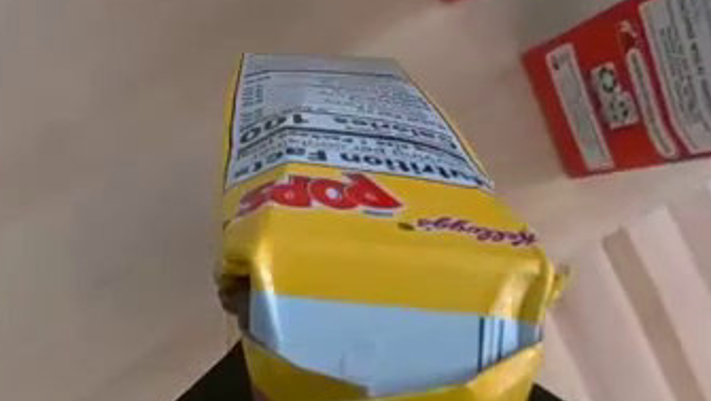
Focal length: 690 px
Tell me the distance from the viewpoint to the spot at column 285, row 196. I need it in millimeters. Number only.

73

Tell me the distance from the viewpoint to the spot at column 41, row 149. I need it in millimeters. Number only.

193

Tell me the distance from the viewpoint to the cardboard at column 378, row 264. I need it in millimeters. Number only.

65

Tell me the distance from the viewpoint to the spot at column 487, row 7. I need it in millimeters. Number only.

223

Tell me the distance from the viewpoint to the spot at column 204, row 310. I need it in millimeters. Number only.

201

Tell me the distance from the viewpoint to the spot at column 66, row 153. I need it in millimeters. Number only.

195

